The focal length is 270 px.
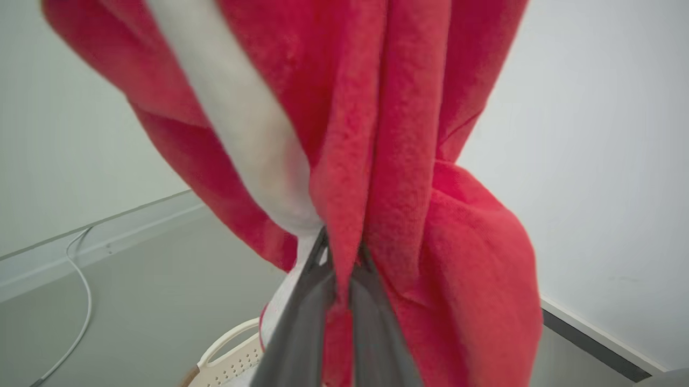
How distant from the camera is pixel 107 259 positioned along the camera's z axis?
2.073 feet

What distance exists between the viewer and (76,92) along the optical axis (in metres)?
0.512

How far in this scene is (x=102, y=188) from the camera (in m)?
0.610

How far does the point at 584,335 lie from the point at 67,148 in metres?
1.202

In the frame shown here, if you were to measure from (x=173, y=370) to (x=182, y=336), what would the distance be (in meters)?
0.072

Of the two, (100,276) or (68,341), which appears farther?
(100,276)

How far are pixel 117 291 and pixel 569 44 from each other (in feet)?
3.340

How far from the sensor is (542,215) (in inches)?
21.55

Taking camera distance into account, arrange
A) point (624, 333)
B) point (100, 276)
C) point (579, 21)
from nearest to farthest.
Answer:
point (579, 21), point (624, 333), point (100, 276)

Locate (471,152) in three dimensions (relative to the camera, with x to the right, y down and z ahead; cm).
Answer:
(29.4, -14.2, 60.2)

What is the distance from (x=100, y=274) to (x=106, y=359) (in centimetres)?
22.5

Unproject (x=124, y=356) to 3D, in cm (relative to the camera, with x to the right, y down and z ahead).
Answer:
(-42.7, 27.8, 49.2)

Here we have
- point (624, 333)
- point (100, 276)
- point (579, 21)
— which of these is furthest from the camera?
point (100, 276)

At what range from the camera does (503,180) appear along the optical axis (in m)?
0.575

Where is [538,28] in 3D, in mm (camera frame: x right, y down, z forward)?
(333, -319, 430)

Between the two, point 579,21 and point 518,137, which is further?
point 518,137

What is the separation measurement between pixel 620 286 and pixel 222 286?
867 millimetres

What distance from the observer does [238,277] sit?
0.680 m

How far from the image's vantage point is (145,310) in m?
0.584

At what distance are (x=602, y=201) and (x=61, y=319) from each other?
105.6cm

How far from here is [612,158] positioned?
427 millimetres

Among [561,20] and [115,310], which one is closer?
[561,20]

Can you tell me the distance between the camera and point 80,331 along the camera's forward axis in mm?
470
